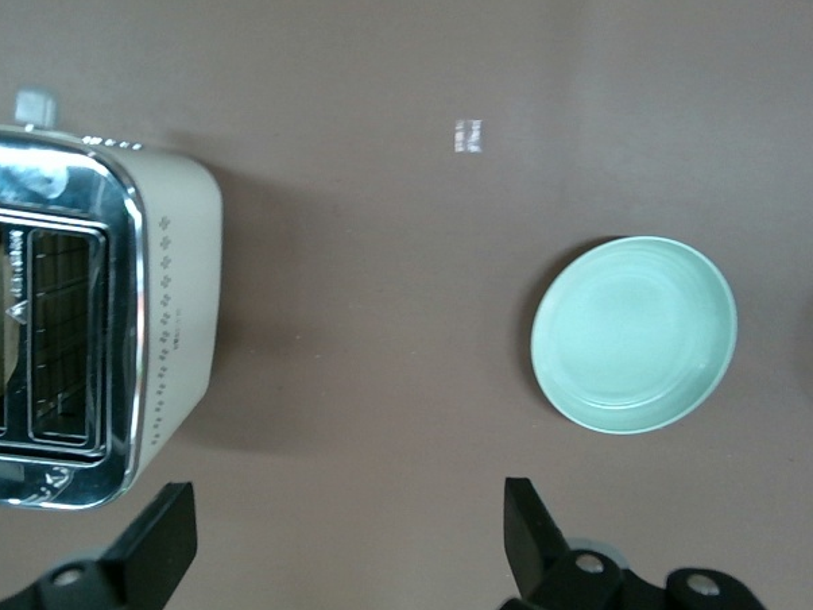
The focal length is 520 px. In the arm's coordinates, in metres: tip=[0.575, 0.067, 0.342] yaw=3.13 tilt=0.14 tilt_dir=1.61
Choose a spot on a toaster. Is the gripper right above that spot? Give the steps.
Toaster: pixel (173, 304)
Going straight down, the gripper lands at: (372, 278)
Offset right in the picture ≈ -0.137 m
Offset up in the picture ≈ 0.012 m (measured in the arm's xy plane; from this camera angle, the point appears below the landing spot)
Picture right, in the arm's axes = (cos(yaw), sin(yaw)) = (cos(3.13), sin(3.13)) = (-1.000, 0.012)
Picture up, in the arm's axes = (-sin(yaw), cos(yaw)) = (-0.012, -1.000)
Move = offset right × picture right + offset up × picture up = -0.137 × (-1.000, 0.012) + 0.012 × (-0.012, -1.000) = (0.137, -0.014) m
New position = tip + move = (0.575, 0.067) + (0.137, -0.014) = (0.712, 0.053) m
Length of the move = √(0.137² + (-0.014)²) = 0.138 m
Lined up (within 0.02 m)? 0.138 ≥ 0.02, so no
